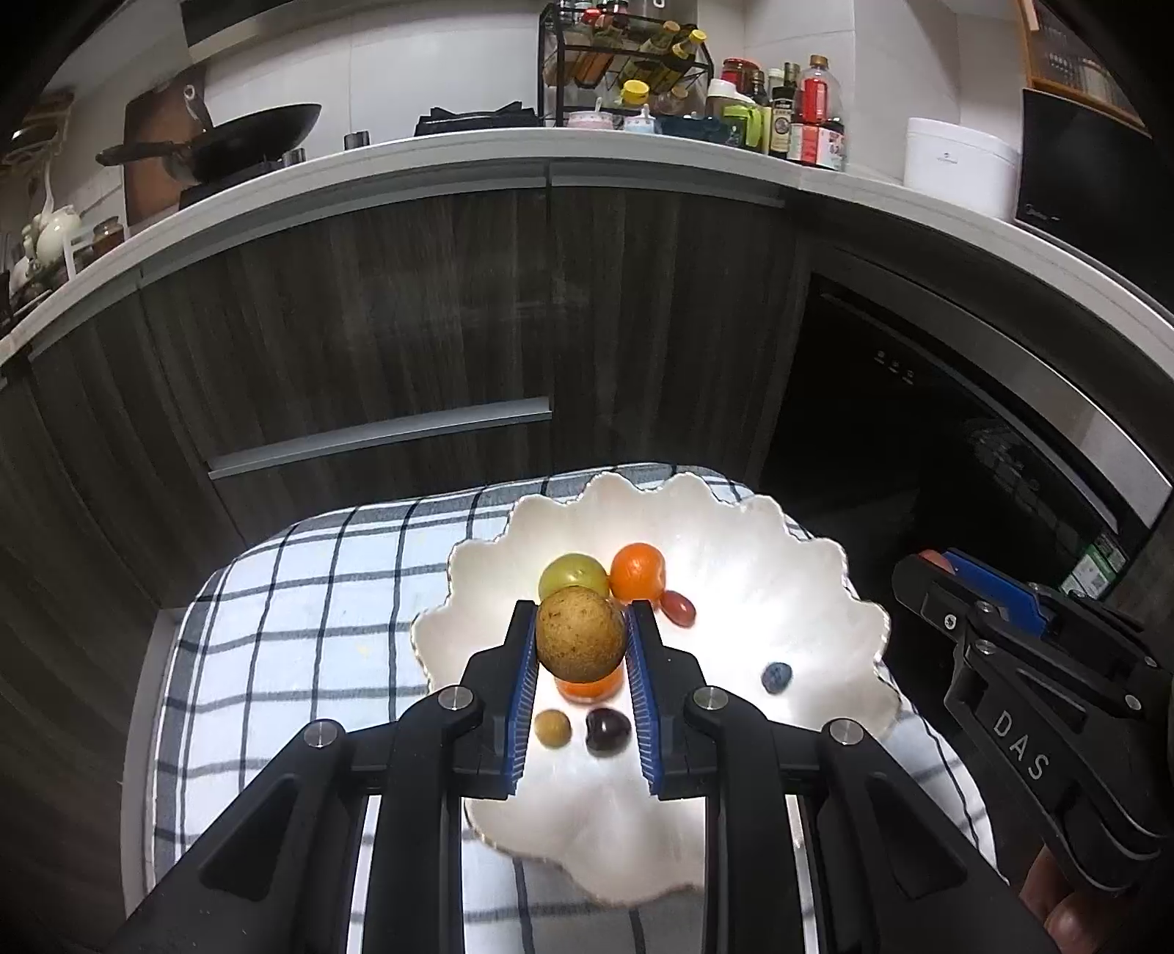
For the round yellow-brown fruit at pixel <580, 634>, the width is 0.9 in.
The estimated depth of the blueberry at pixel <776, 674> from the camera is 10.1 in.
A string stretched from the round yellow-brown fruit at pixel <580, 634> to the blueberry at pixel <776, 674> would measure 8.4 in.
